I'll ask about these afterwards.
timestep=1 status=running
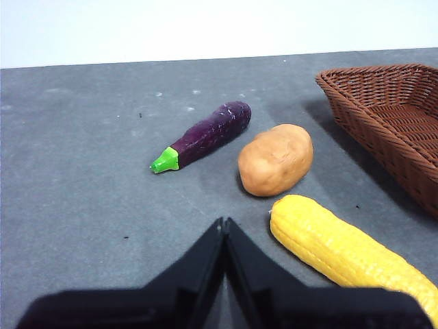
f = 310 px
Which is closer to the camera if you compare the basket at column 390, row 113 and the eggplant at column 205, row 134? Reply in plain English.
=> Looks like the eggplant.
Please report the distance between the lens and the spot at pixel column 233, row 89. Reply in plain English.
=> Depth: 56.0 centimetres.
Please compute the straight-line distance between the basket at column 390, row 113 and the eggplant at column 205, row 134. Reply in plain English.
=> I'd say 28.4 centimetres.
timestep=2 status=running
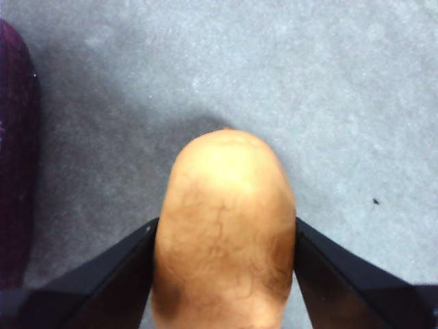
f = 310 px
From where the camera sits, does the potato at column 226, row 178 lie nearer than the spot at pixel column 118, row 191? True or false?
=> True.
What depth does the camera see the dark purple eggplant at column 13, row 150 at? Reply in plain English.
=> It's roughly 14.1 centimetres from the lens.
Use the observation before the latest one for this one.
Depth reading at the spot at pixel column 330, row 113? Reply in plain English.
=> Looks like 47.8 centimetres.
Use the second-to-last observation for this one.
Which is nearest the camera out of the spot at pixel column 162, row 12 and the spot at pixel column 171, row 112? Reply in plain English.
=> The spot at pixel column 171, row 112, it seems.
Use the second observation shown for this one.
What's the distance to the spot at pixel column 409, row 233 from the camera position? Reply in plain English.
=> Somewhere near 16.4 centimetres.
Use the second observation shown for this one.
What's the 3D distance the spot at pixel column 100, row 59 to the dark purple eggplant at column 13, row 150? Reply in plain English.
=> Close to 6.3 centimetres.
